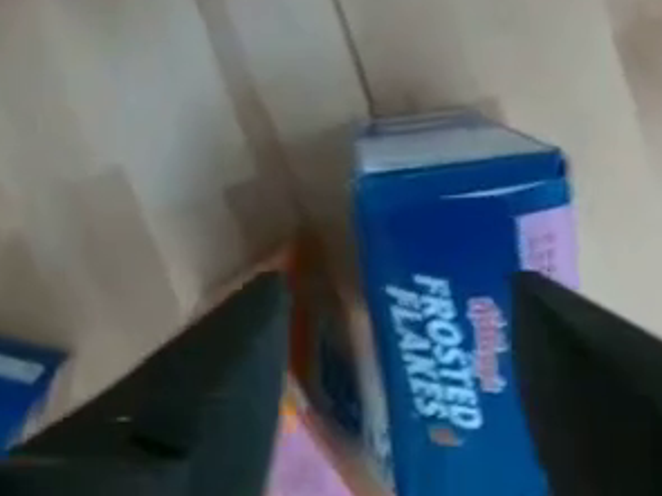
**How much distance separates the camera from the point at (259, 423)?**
0.086 m.

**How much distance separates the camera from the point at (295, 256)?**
0.245 m.

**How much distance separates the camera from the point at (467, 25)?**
0.243 m.

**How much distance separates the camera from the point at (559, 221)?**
0.135 m.

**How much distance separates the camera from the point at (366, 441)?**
0.184 m.

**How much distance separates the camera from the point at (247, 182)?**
0.258 m.

